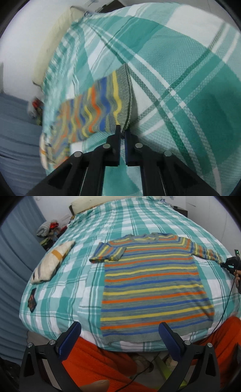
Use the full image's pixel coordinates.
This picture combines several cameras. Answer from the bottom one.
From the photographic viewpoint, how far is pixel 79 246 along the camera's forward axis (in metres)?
0.555

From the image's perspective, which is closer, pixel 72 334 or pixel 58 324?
pixel 72 334

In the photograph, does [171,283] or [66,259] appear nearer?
[171,283]

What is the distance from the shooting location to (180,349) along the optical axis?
5.7cm

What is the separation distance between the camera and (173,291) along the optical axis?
254mm

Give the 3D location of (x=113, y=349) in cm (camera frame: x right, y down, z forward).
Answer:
(-2.3, 20.9, 31.8)

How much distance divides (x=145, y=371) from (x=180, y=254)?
2.080ft

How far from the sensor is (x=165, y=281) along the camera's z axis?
274 millimetres

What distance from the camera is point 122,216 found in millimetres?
765

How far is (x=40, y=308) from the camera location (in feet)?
1.246

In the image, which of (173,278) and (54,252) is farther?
(54,252)

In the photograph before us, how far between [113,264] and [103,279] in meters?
0.081

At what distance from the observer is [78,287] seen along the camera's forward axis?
360 millimetres

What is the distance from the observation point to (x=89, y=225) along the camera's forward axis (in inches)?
33.53

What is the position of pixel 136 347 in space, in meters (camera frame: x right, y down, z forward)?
(0.059, 0.181, 0.288)

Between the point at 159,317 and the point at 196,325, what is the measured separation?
0.139m

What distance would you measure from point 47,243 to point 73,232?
1.032 metres
